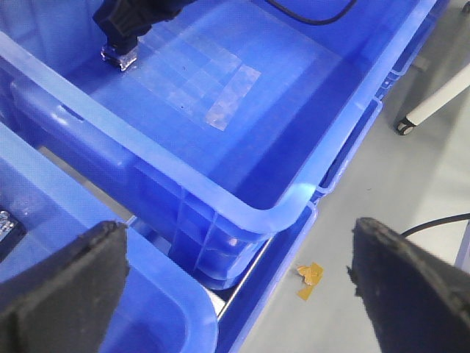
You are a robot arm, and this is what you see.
How far are the pincers' tips from the crate at pixel (216, 139)? (Unit: cm) Just the number. 36.0
